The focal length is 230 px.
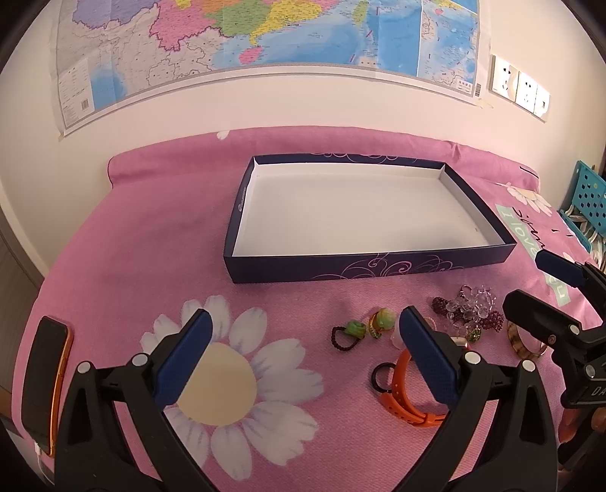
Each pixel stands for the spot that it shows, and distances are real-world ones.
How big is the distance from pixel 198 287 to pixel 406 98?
1.384ft

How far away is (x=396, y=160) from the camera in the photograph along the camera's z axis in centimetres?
30.7

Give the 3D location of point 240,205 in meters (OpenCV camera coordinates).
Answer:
(-0.064, -0.038, 0.222)

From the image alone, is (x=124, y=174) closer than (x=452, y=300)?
No

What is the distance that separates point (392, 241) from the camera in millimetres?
222

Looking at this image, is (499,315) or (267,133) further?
(267,133)

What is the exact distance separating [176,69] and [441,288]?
19.15 inches

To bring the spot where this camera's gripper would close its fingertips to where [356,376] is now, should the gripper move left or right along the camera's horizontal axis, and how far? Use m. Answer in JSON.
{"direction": "right", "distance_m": 0.033}

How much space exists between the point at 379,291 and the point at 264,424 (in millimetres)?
132

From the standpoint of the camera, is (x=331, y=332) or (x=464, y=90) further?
(x=464, y=90)

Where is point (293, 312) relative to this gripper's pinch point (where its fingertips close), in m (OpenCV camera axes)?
(-0.008, 0.016, 0.037)

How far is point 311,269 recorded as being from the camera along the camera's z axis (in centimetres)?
17.6

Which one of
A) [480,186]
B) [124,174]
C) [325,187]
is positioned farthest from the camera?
[124,174]

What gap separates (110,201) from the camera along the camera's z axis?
28.5 centimetres

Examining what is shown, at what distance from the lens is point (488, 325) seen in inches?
5.59

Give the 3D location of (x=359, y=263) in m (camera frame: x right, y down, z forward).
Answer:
(0.041, 0.014, 0.174)

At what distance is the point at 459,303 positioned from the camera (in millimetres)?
159

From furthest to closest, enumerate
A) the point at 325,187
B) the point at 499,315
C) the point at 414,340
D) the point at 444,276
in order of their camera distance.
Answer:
the point at 325,187 → the point at 444,276 → the point at 499,315 → the point at 414,340

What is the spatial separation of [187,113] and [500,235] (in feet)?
1.667

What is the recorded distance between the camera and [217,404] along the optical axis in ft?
0.375

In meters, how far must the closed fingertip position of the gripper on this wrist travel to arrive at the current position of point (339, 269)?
0.056

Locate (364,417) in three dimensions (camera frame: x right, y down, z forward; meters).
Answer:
(0.037, 0.107, 0.111)

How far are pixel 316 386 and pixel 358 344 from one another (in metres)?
0.042

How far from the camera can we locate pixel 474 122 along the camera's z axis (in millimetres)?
333

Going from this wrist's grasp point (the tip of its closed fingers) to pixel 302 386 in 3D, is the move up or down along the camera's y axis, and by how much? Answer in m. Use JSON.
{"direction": "down", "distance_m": 0.055}

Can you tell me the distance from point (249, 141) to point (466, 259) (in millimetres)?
354

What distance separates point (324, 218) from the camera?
0.799 ft
